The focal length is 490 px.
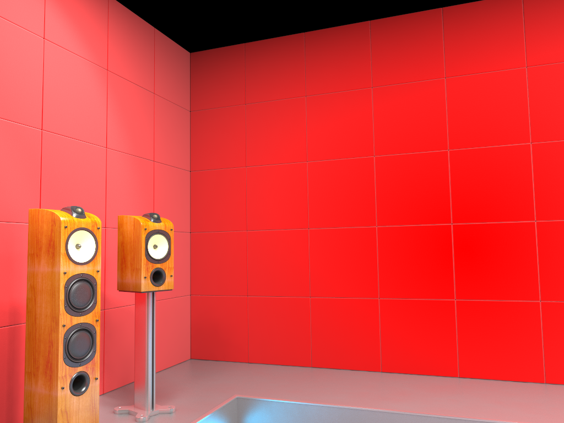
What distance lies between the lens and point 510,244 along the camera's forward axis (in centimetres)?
312

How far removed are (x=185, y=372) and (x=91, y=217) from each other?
168 centimetres

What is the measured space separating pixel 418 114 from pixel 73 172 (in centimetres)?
226

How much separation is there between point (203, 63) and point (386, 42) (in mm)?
1491

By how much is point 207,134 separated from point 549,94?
2.46m

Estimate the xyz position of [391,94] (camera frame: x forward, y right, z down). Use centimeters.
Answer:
(346, 77, -83)

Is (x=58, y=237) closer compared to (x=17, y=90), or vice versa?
(x=58, y=237)

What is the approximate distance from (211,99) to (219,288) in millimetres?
1520

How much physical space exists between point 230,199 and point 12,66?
1.81 meters

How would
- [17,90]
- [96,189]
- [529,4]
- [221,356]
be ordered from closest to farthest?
[17,90]
[96,189]
[529,4]
[221,356]

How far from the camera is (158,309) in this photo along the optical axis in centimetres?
350

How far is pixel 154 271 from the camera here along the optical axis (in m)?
2.56

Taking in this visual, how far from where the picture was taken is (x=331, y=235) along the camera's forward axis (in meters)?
3.54

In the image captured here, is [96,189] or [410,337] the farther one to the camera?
[410,337]

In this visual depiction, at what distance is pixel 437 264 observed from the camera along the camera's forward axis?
10.7 feet

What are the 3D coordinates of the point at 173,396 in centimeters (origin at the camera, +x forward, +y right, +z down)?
(287, -64, 109)

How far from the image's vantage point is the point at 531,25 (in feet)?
10.4

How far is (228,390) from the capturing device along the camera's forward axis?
2.96 meters

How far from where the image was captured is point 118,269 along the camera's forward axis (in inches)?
104

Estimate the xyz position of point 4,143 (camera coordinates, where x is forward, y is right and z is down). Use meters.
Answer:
(2.37, -1.35, -0.33)

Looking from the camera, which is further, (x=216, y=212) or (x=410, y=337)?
(x=216, y=212)

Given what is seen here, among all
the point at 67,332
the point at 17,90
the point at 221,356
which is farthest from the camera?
the point at 221,356

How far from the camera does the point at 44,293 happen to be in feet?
6.73
